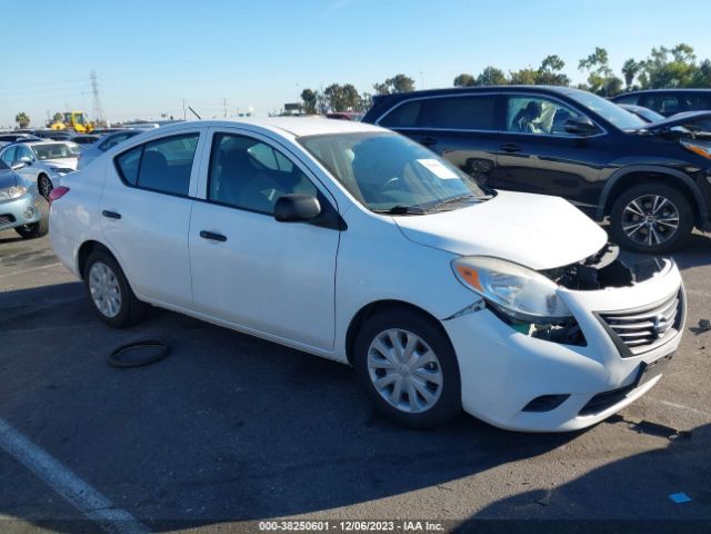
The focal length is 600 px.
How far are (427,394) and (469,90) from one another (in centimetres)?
566

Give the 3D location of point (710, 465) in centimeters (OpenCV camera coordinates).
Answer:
(172, 96, 292)

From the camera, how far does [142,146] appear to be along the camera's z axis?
4.79m

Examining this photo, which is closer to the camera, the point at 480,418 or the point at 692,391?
the point at 480,418

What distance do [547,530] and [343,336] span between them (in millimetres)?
1480

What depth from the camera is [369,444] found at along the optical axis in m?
3.26

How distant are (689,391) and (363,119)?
6.04 meters

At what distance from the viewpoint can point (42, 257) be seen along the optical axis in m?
8.28

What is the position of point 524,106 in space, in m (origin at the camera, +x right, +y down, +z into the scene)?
(2.11, -2.00, 7.50)

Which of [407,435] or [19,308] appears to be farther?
[19,308]

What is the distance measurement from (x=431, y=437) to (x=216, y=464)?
115cm

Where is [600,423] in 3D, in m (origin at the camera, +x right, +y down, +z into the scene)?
(1.37, 0.87, 3.36)

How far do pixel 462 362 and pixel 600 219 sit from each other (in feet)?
15.7

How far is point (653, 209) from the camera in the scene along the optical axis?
681 centimetres

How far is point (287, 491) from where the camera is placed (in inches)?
114

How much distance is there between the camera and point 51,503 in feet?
9.41

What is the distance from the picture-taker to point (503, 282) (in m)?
2.96

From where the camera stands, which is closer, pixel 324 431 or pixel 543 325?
pixel 543 325

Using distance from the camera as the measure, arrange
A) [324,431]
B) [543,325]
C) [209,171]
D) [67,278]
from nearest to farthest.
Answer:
1. [543,325]
2. [324,431]
3. [209,171]
4. [67,278]

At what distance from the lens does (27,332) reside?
17.1ft

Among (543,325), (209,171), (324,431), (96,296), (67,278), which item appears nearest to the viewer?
(543,325)

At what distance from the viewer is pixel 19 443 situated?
3420 millimetres

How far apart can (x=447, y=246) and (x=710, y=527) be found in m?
1.67
